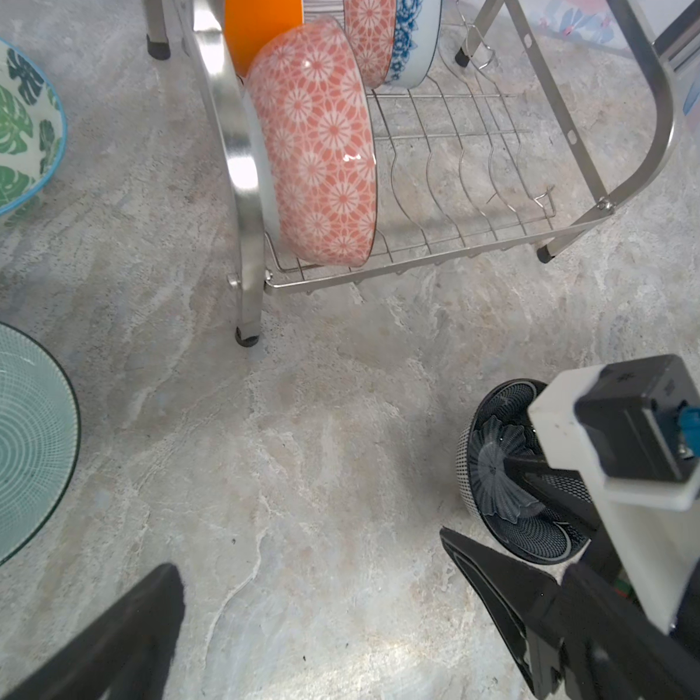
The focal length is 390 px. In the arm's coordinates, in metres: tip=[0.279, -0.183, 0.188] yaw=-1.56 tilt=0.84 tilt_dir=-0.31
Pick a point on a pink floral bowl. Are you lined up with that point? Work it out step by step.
Pink floral bowl: at (304, 86)
Where the gripper would land if it went straight down: (277, 530)
Gap right in the picture ~ -0.021 m (as if seen from straight overhead; perspective puts the point's pixel right of the landing spot)
Gap up in the picture ~ 0.175 m
Picture right, in the arm's axes = (cos(yaw), sin(yaw)) = (cos(-1.56), sin(-1.56)) = (0.011, -1.000)
Picture up, in the arm's axes = (-sin(yaw), cos(yaw)) = (1.000, 0.011)
Move = gap right * picture right + gap up * picture up = -0.021 * (0.011, -1.000) + 0.175 * (1.000, 0.011) = (0.175, 0.023) m
Target = tip + move = (0.279, -0.183) + (0.175, 0.023) = (0.454, -0.160) m
Length of the move = sqrt(0.175**2 + 0.023**2) = 0.177 m
Lined up (within 0.02 m)? 0.177 >= 0.02, so no
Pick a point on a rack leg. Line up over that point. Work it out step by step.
Rack leg: at (164, 47)
Where the gripper would land if it went straight down: (277, 530)
Gap right in the picture ~ -0.112 m
Gap up in the picture ~ 0.327 m
Picture right, in the arm's axes = (cos(yaw), sin(yaw)) = (cos(-1.56), sin(-1.56)) = (0.011, -1.000)
Picture up, in the arm's axes = (-sin(yaw), cos(yaw)) = (1.000, 0.011)
Move = gap right * picture right + gap up * picture up = -0.112 * (0.011, -1.000) + 0.327 * (1.000, 0.011) = (0.326, 0.116) m
Target = tip + move = (0.279, -0.183) + (0.326, 0.116) = (0.605, -0.067) m
Length of the move = sqrt(0.326**2 + 0.116**2) = 0.346 m
Lined up before the move (within 0.02 m)? 0.346 >= 0.02, so no
